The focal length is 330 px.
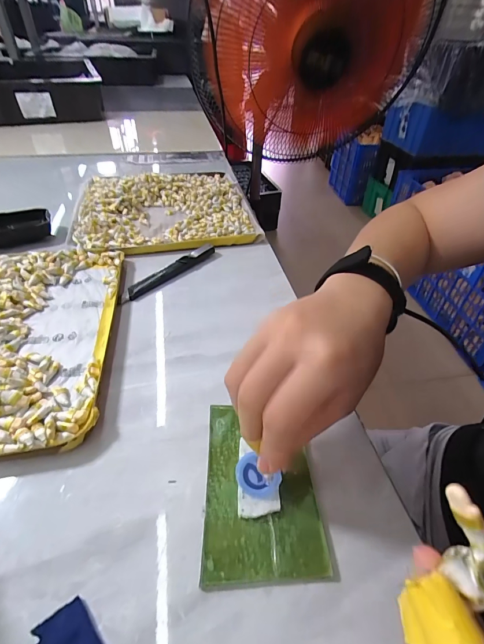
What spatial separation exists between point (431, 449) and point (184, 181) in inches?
19.63

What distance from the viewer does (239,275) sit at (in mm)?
378

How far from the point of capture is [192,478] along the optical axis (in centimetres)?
21.2

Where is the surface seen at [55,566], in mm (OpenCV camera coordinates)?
(-99, 130, 178)

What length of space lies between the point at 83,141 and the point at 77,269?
655mm

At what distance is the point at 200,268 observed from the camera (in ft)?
1.24

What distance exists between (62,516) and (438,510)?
0.34m

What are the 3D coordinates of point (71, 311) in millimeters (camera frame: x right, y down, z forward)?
(-164, -10, 319)

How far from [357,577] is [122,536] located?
0.428 ft

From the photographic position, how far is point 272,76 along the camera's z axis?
28.89 inches

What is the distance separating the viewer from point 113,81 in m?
1.13

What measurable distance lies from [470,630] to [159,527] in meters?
0.16

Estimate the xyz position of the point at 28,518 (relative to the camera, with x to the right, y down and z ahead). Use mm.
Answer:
(-124, 114, 194)

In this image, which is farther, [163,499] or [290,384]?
[163,499]

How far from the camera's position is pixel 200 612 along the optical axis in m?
0.17

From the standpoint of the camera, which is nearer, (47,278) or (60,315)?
(60,315)

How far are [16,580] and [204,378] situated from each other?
15.7 cm

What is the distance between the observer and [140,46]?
3.821 ft

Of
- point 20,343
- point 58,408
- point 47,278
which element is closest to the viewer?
point 58,408

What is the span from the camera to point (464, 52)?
1.37 metres

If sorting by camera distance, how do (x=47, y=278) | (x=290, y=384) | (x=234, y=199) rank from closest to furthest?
(x=290, y=384)
(x=47, y=278)
(x=234, y=199)

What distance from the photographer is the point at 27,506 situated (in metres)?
0.20

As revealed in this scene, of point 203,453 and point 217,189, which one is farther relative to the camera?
point 217,189
